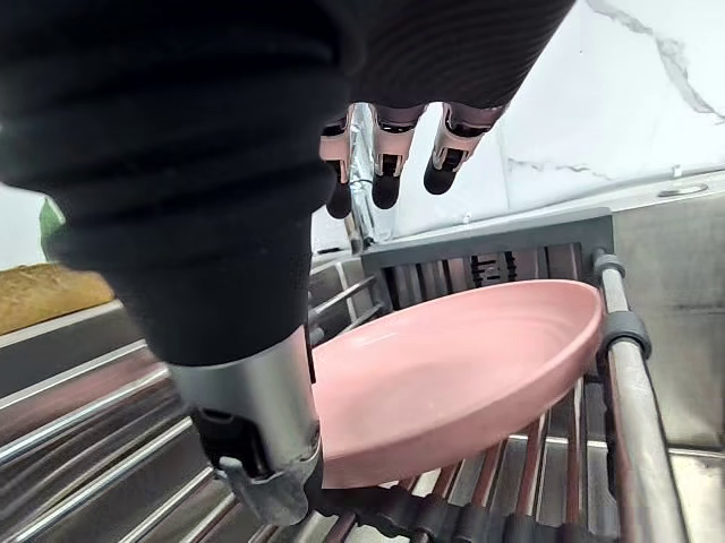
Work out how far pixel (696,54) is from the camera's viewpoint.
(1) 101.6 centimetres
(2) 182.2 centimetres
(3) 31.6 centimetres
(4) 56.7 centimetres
3
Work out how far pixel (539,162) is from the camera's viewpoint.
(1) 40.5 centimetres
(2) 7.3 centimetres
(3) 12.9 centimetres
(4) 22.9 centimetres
1
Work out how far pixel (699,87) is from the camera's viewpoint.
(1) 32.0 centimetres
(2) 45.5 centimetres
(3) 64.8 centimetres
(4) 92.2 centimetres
1
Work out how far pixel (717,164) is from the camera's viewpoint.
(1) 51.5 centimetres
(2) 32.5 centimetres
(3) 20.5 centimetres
2
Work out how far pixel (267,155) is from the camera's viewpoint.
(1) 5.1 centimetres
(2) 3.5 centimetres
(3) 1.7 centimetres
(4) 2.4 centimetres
1
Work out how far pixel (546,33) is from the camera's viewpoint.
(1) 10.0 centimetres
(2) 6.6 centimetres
2
